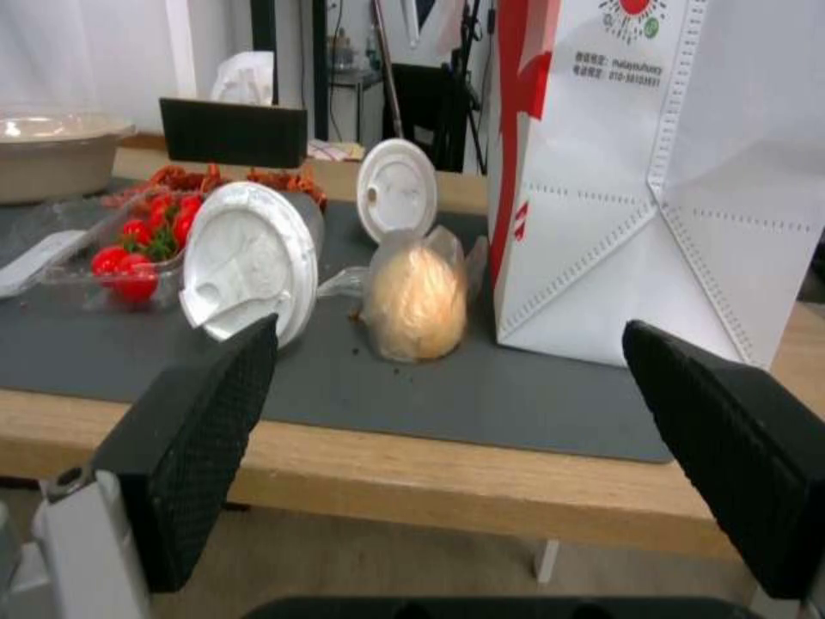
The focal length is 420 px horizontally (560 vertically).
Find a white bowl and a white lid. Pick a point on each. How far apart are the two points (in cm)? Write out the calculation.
White bowl: pixel (56, 153), depth ≈ 48.7 cm
White lid: pixel (396, 174), depth ≈ 45.3 cm
Gap across the image ≈ 40.5 cm
Depth gap = 48.7 - 45.3 = 3.4 cm
Distance = √(gap across the image² + depth gap²) = √(40.5² + 3.4²) = 40.6 cm
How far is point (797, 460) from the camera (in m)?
0.070
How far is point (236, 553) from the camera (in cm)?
103.3
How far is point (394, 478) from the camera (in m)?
0.221
